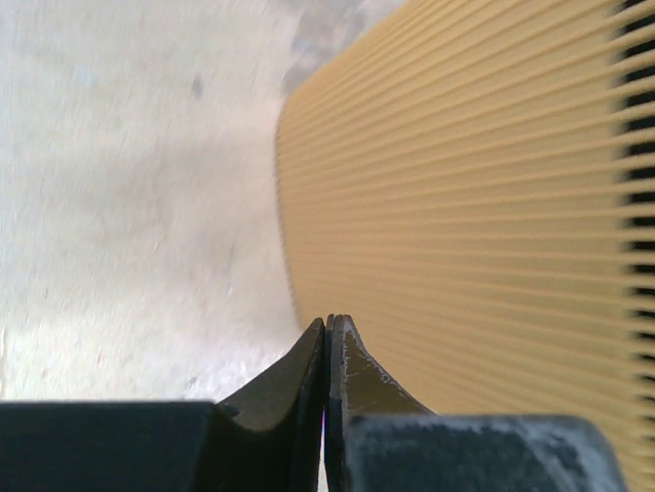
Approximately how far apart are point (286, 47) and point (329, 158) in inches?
3.77

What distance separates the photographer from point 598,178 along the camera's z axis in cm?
11.8

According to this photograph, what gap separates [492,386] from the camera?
153 mm

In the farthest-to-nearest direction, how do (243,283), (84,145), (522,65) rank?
(243,283) > (84,145) > (522,65)

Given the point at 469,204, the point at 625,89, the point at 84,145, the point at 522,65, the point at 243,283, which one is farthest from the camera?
the point at 243,283

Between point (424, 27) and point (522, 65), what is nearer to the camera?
point (522, 65)

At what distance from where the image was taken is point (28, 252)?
20.3 centimetres

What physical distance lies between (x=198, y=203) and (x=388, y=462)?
22.9 cm

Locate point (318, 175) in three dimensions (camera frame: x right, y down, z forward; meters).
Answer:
(-0.004, -0.037, 0.233)

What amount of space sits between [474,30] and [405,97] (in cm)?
3.7

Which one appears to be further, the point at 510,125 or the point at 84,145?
the point at 84,145

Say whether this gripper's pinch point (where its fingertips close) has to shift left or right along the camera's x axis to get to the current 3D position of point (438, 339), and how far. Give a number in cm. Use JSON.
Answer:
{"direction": "right", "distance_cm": 4.2}

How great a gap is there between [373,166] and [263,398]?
0.13 m

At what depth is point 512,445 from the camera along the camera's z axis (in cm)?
3.2

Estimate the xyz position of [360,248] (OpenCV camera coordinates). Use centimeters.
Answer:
(1.6, 0.1, 21.1)

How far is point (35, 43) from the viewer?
0.675 feet

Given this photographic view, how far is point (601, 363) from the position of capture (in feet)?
0.40

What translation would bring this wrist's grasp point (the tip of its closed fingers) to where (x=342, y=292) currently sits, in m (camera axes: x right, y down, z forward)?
(0.006, -0.001, 0.080)

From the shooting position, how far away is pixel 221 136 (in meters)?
0.25

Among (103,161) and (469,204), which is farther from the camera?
(103,161)

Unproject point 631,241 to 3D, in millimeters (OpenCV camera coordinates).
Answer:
(82, -1, 112)

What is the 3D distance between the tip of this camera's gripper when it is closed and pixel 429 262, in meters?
0.05

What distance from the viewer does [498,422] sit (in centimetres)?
3.3

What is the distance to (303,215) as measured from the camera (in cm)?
24.9

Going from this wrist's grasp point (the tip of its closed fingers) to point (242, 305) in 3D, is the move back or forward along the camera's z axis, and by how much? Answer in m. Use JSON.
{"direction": "forward", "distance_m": 0.109}

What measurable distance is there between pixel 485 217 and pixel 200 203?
156 mm

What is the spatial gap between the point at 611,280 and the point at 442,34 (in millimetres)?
104
